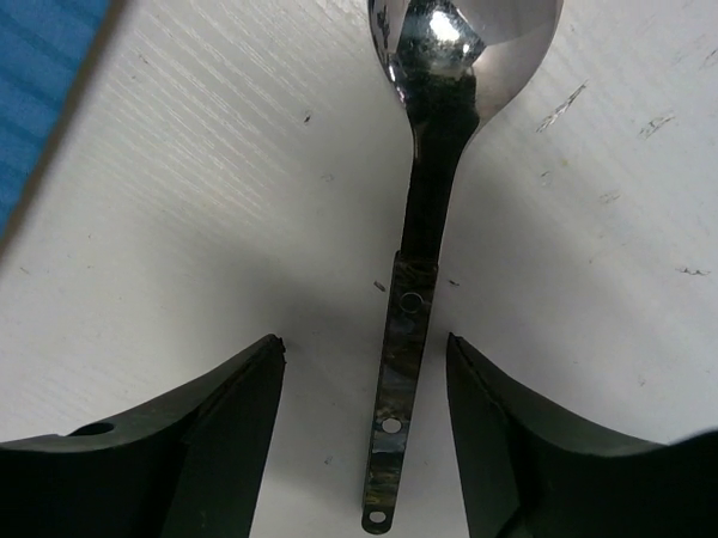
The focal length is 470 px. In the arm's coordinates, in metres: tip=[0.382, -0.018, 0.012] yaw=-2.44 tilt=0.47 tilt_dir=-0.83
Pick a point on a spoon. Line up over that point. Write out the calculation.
Spoon: pixel (408, 347)
Going straight down, the gripper lands at: (363, 346)
Gap right in the picture ≈ 0.014 m
Gap up in the picture ≈ 0.004 m
Picture right, in the arm's axes = (cos(yaw), sin(yaw)) = (cos(-2.44), sin(-2.44)) = (-0.764, -0.645)
Picture up, in the arm's axes = (-sin(yaw), cos(yaw)) = (0.645, -0.764)
Move = gap right × picture right + gap up × picture up = 0.014 × (-0.764, -0.645) + 0.004 × (0.645, -0.764) = (-0.008, -0.012) m
Target = tip + move = (0.382, -0.018) + (-0.008, -0.012) = (0.374, -0.030) m
Distance to move = √((-0.008)² + (-0.012)²) = 0.014 m
Lined up before moving (within 0.02 m)? 0.014 < 0.02, so yes
